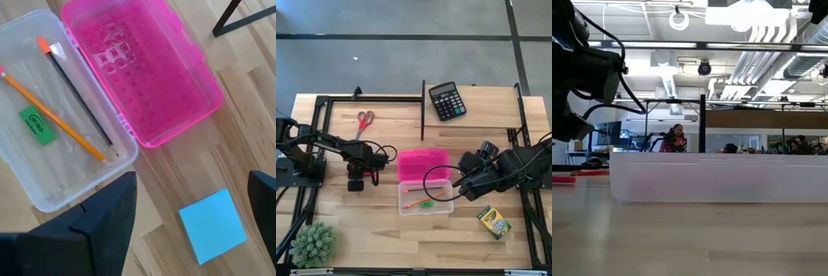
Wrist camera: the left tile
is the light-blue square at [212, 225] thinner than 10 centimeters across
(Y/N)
Y
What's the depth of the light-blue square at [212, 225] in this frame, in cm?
around 34.4 centimeters
